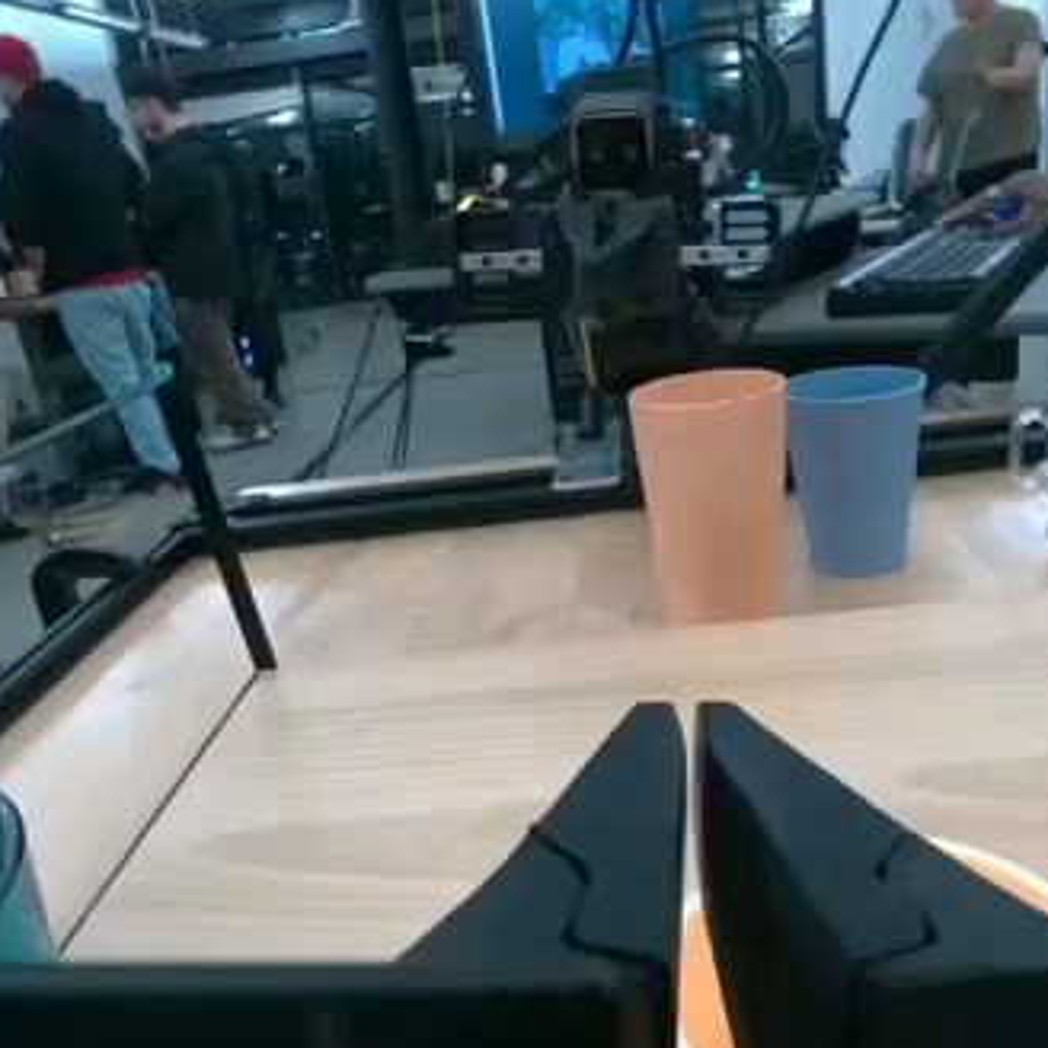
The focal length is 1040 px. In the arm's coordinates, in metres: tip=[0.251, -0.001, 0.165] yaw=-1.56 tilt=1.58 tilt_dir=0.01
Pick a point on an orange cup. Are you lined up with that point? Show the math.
Orange cup: pixel (707, 416)
Going straight down, the gripper lands: below the image
Offset right in the image ≈ 0.036 m
Offset up in the image ≈ 0.385 m
Image right, in the arm's axes = (cos(yaw), sin(yaw)) = (cos(-1.56), sin(-1.56)) = (0.011, -1.000)
Image up, in the arm's axes = (-sin(yaw), cos(yaw)) = (1.000, 0.011)
Move = offset right × image right + offset up × image up = 0.036 × (0.011, -1.000) + 0.385 × (1.000, 0.011) = (0.385, -0.032) m
New position = tip + move = (0.251, -0.001) + (0.385, -0.032) = (0.636, -0.033) m
Length of the move = √(0.385² + (-0.032)²) = 0.386 m
Lined up (within 0.02 m)? 0.386 ≥ 0.02, so no
